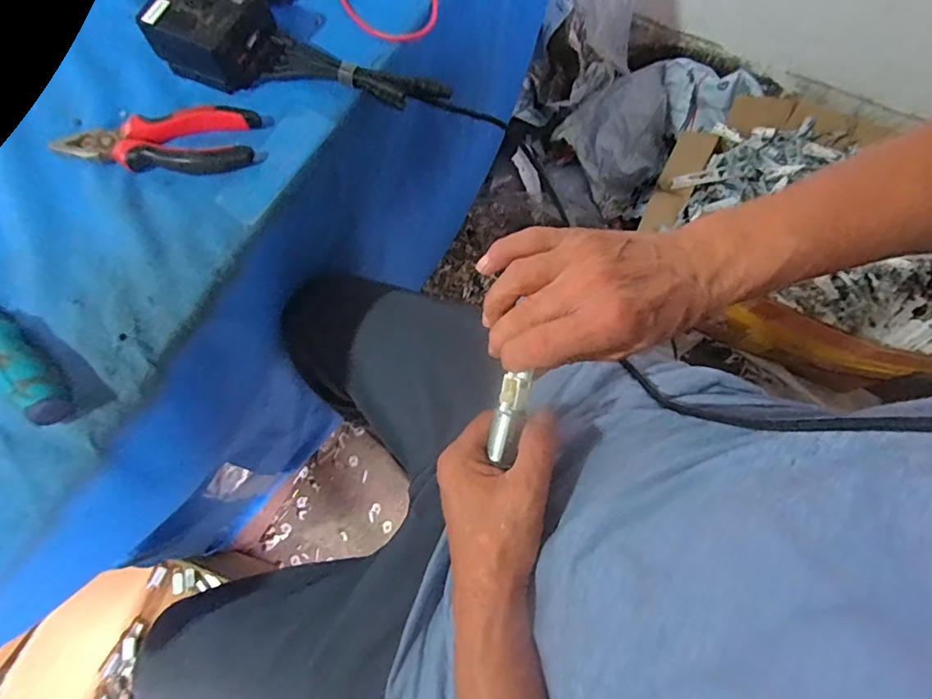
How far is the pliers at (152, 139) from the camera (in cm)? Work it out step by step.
Edge pixels: (53, 140), (265, 127)
Actual span parallel to the image plane ≈ 17.0 cm
Span in the image = √((265 − 53)² + (140 − 127)²) = 212 px
Focal length ≈ 510 px
Depth = focal length × actual span / span in the image = 510 × 17.0 / 212 = 40.9 cm
